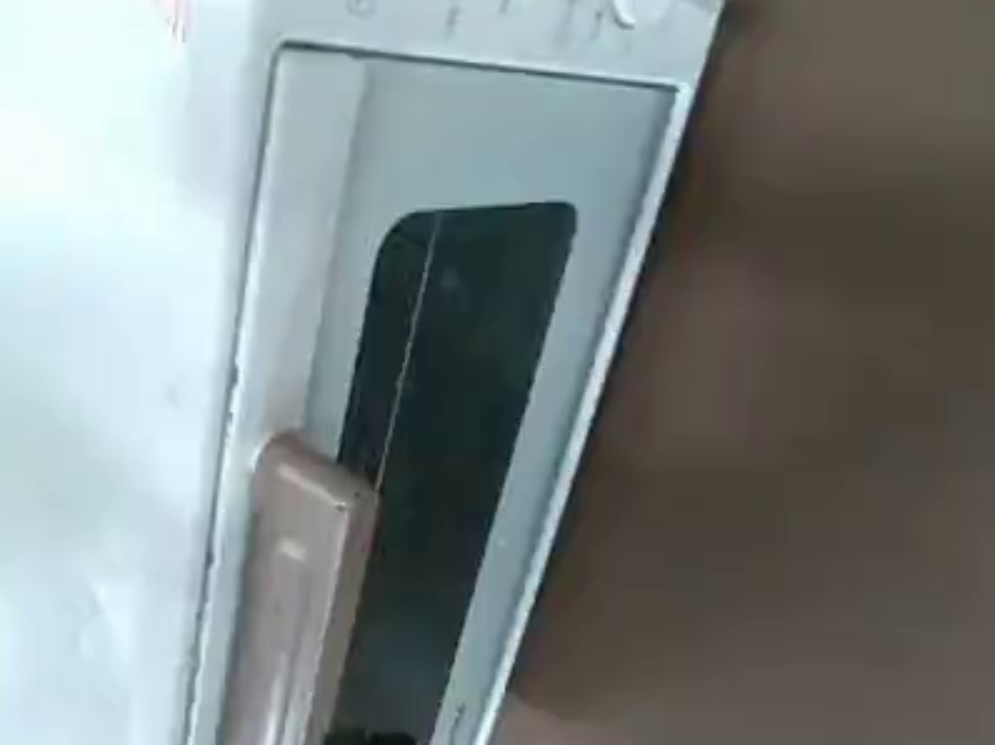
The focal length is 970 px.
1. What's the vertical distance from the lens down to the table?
It's 31.6cm up.
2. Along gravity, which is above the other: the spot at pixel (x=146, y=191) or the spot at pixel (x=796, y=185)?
The spot at pixel (x=146, y=191) is higher.
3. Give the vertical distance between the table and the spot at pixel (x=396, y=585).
It's 10.8cm up.
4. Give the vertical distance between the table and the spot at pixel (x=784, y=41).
Its height is 0.0cm.
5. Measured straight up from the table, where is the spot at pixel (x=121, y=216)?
It's 20.1cm up.
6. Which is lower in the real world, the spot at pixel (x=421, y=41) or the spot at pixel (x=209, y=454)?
The spot at pixel (x=421, y=41) is lower.
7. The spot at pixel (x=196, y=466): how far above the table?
It's 19.9cm up.
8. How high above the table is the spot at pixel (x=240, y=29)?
It's 19.9cm up.
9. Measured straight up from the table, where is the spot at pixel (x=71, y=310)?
Its height is 20.2cm.
